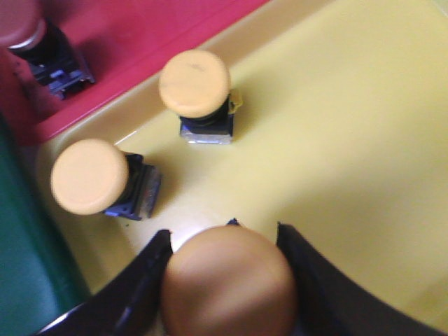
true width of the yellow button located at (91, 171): 4 cm.
